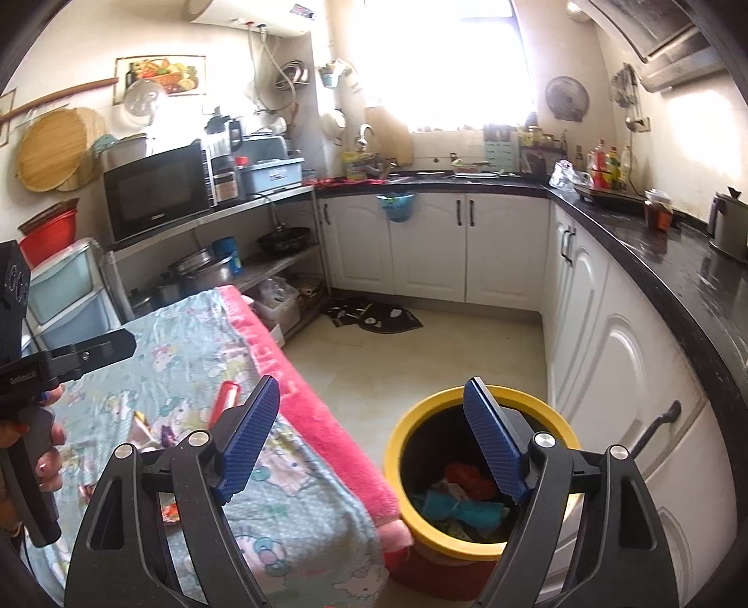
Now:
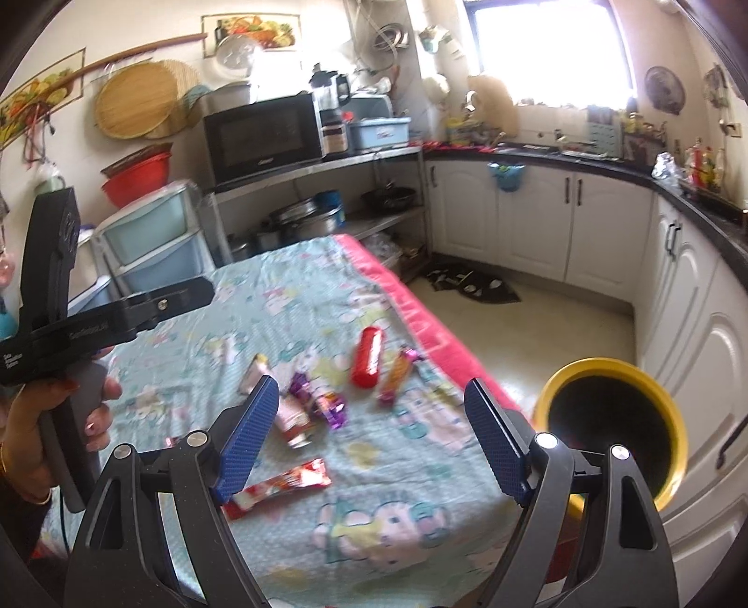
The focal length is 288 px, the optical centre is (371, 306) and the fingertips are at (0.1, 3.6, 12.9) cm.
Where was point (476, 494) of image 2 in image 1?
[309, 531]
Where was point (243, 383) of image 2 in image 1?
[129, 437]
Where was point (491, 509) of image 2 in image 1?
[327, 545]
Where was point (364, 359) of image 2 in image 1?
[218, 412]
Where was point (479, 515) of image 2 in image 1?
[315, 550]
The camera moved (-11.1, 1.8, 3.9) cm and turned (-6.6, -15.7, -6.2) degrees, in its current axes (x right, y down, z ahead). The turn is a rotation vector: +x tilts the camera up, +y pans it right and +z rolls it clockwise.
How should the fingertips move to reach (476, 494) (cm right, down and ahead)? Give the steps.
Match in image 1: (309, 531)
Lens distortion: too large to triangulate
Depth by eye ≈ 20.0 cm
Right of the camera ≈ 9.2 cm
Down from the camera ≈ 16.4 cm
From the fingertips = (right, down, depth) − fingertips = (9.2, 16.4, 20.0) − (0.1, 3.6, 12.9) = (9.1, 12.8, 7.1) cm
Would closing now pinch that exact spot? no
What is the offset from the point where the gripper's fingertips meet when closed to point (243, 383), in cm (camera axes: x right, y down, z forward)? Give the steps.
Match in image 1: (129, 437)
Lens distortion: too large to triangulate
Depth by eye ≈ 31.9 cm
Right of the camera ≈ -15.7 cm
Down from the camera ≈ 9.4 cm
From the fingertips = (right, down, depth) − fingertips = (-15.7, 9.4, 31.9) − (0.1, 3.6, 12.9) = (-15.8, 5.8, 19.0) cm
Would closing now pinch that exact spot? no
